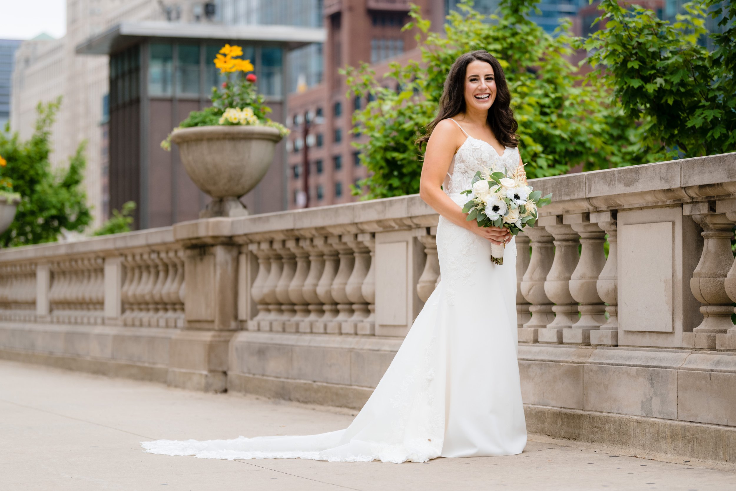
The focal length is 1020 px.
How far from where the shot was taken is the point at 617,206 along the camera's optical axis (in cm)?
596

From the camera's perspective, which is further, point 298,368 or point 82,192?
point 82,192

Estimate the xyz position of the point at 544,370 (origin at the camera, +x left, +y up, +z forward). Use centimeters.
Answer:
(-110, -78, 640)

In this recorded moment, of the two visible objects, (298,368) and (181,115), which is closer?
(298,368)

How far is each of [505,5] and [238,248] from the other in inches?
250

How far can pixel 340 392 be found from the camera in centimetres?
828

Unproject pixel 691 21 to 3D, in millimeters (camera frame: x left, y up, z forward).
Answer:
(-3278, 2265, 10359)

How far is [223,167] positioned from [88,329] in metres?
4.16

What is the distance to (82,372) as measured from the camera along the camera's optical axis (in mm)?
13195

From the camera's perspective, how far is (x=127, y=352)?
12.1 m

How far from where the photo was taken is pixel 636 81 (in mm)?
8820

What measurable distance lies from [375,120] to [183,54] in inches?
1413

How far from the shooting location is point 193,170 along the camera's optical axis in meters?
10.4

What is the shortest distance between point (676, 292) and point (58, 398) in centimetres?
605

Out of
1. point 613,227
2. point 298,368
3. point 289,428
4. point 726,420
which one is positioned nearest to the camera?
point 726,420

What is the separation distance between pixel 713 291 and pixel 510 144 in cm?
149

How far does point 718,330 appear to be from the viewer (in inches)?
212

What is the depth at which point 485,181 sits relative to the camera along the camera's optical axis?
225 inches

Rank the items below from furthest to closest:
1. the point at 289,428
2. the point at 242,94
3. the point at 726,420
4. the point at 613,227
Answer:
the point at 242,94
the point at 289,428
the point at 613,227
the point at 726,420

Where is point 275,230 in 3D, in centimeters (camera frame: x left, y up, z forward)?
(84, 14, 929)

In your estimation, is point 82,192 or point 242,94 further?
point 82,192

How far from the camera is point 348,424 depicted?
741 cm

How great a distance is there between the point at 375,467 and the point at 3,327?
12420mm
